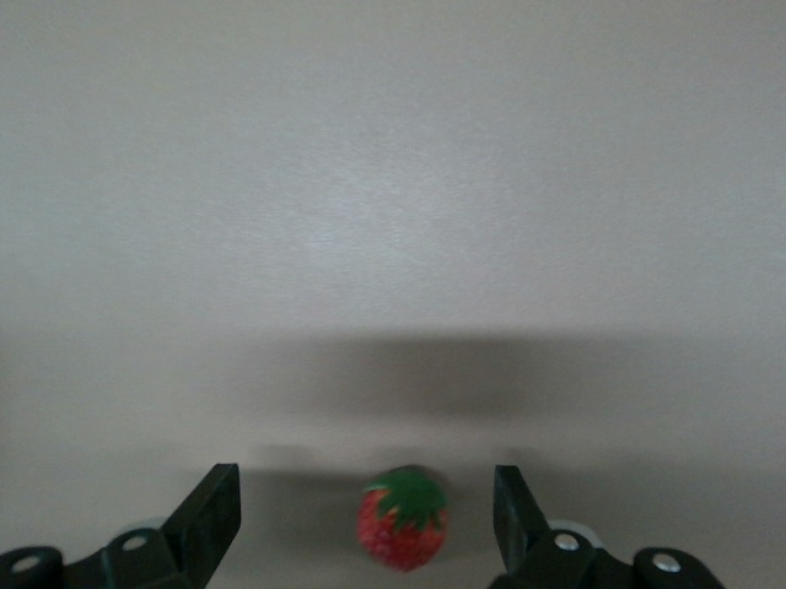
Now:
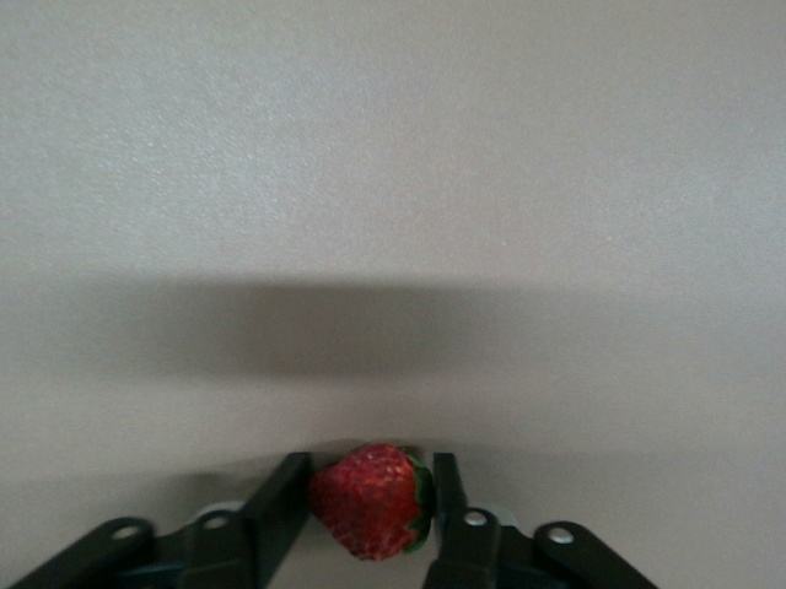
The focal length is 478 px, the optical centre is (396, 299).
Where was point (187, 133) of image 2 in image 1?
[525, 189]
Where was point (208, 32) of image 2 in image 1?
[538, 112]
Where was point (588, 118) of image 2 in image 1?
out of view
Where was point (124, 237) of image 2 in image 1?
[481, 272]
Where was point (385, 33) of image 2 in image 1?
[679, 89]
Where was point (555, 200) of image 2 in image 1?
out of view
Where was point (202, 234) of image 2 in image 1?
[538, 266]
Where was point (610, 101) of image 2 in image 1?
out of view
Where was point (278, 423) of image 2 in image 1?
[602, 421]
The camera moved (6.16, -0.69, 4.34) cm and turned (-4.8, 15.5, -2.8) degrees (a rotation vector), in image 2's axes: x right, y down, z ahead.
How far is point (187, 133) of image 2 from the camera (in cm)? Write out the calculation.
Same point in image 1: (525, 189)
Lens distortion: small
With the camera's turn undone = (525, 189) rotated by (4.8, -15.5, 2.8) degrees = (400, 154)
Disparity in x = 400 - 187 = 213 px
Pixels from centre = 400 - 396 = 4 px
Depth = (focal length * move right - pixels from centre * move ahead) / disparity = (478 * 6.16 - 4 * 4.34) / 213 = (2944.48 - 17.36) / 213 = 2927.12 / 213 = 13.7 cm
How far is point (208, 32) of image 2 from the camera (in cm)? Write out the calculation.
Same point in image 1: (538, 112)
Lens distortion: small
With the camera's turn undone = (538, 112) rotated by (4.8, -15.5, 2.8) degrees = (417, 78)
Disparity in x = 417 - 208 = 209 px
Pixels from centre = 417 - 396 = 21 px
Depth = (focal length * move right - pixels from centre * move ahead) / disparity = (478 * 6.16 - 21 * 4.34) / 209 = (2944.48 - 91.14) / 209 = 2853.34 / 209 = 13.7 cm
